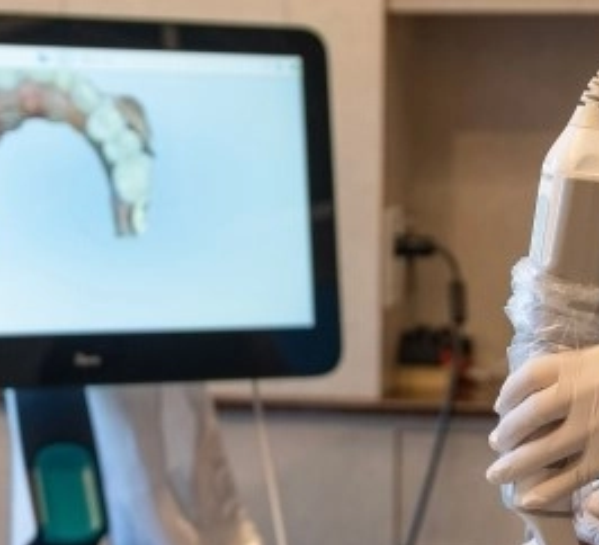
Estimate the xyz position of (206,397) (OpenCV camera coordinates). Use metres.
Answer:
(-0.10, 0.14, 2.15)

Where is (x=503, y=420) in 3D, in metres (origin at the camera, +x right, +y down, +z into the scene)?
(0.14, 0.10, 1.34)

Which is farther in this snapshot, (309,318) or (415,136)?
(415,136)

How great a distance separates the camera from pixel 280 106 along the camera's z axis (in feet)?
6.59

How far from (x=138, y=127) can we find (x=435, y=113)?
100 cm

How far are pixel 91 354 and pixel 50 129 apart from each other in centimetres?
23

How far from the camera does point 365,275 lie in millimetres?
2607

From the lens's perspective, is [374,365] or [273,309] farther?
[374,365]

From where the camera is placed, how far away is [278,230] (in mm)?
2005

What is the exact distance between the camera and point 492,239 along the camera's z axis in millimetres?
2862

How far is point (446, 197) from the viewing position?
9.46 ft

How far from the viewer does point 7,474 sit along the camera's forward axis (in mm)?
2716

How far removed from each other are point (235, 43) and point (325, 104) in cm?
11

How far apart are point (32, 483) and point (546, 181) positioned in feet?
2.55

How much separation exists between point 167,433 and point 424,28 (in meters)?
1.00

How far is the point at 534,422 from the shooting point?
130 centimetres

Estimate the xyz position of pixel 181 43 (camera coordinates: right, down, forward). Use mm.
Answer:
(-122, -237, 1979)

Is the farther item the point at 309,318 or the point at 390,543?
the point at 390,543

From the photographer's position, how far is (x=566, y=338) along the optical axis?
1.35m

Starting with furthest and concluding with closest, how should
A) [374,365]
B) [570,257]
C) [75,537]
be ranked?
[374,365] → [75,537] → [570,257]

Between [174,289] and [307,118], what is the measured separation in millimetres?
232

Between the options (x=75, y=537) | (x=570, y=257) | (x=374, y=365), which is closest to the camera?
(x=570, y=257)

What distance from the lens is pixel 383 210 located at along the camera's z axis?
2.63 metres
